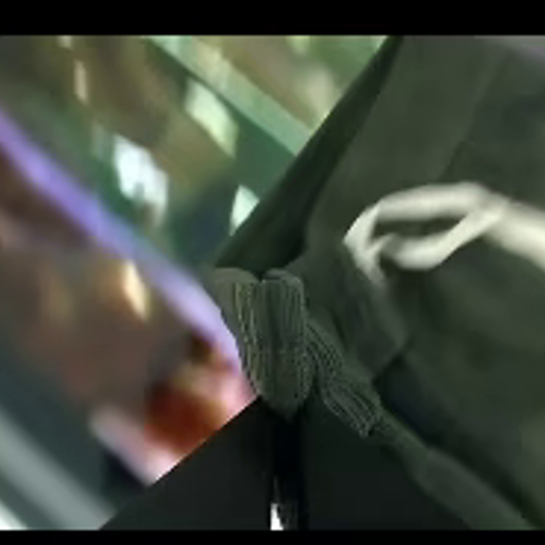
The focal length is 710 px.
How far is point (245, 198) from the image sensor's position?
38.1 cm

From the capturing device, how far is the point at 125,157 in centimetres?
37.8

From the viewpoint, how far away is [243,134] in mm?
390

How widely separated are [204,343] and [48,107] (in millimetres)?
152

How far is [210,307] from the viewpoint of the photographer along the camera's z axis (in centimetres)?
36.5

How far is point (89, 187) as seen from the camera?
372 millimetres

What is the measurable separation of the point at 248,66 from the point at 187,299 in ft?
0.452

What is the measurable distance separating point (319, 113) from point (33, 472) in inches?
9.48

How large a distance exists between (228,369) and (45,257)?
0.110 meters

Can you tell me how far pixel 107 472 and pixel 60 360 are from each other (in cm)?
6.0

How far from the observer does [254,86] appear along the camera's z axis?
0.398 m

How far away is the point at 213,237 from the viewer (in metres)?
0.374

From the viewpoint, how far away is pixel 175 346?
359 mm

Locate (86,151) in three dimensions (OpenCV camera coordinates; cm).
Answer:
(-9.8, -6.4, 37.6)

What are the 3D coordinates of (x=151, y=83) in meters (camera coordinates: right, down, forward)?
(-0.066, -0.103, 0.390)

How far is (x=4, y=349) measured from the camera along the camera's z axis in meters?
0.349

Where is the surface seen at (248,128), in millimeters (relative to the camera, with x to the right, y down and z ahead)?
(-13, -79, 391)

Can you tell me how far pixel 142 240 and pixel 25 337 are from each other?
0.252 feet
